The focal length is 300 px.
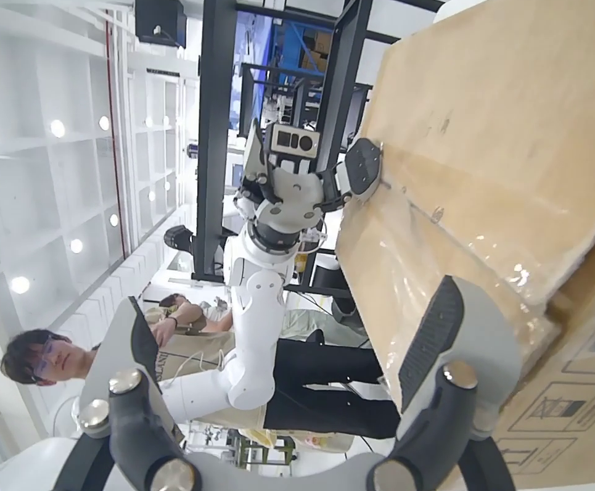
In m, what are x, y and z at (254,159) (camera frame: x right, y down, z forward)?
(-0.040, -0.075, 0.274)

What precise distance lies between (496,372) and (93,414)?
0.313 feet

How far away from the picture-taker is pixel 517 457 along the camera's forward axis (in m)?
0.138

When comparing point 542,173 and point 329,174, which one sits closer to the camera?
point 542,173

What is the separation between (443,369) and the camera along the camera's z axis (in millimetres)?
67

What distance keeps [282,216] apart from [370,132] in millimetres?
136

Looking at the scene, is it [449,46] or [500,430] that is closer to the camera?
[500,430]

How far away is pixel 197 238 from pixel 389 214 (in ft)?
2.290

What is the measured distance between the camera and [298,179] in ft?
1.033

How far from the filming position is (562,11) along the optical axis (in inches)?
4.51

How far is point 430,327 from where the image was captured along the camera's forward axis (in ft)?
0.275

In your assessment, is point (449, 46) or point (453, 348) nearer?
point (453, 348)

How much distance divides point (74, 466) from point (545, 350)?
15.4 centimetres

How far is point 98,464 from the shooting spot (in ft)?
0.214

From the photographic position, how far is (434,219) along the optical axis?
18.5 centimetres

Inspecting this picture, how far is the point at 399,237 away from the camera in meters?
0.230

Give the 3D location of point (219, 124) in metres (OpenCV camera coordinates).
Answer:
(-0.228, -0.338, 0.867)

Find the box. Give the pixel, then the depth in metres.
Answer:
(530, 158), 0.123 metres
